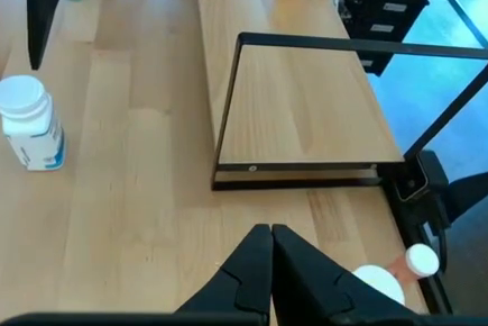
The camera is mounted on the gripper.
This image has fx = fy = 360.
(1) For the next grasp on the white bottle located at [20, 98], shift left or shift right?
Solution: Relative to my fingers, the white bottle located at [20, 98] is on my left.
(2) Vertically, in the tool's frame, how far is it from the tool tip's line to the white bottle located at [20, 98]? Give it in centimetres.
Solution: In the end effector frame, the vertical misalignment between the approach axis and the white bottle located at [20, 98] is 1.8 centimetres up.
(3) Say the depth of the white bottle located at [20, 98]. Give it in centimetres.
Solution: The distance between the camera and the white bottle located at [20, 98] comes out to 29.6 centimetres.
